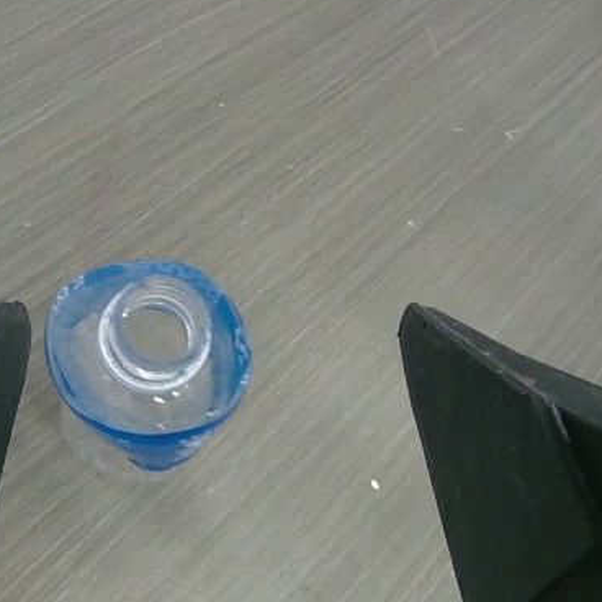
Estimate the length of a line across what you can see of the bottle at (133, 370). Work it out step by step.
True span ≈ 6.1 cm
Opposite edges: (55, 386), (249, 347)
Span in pixels = √((249 − 55)² + (386 − 347)²) = 198 px
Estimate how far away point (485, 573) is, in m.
0.103
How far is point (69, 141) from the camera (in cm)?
40.9
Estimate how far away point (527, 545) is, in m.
0.089
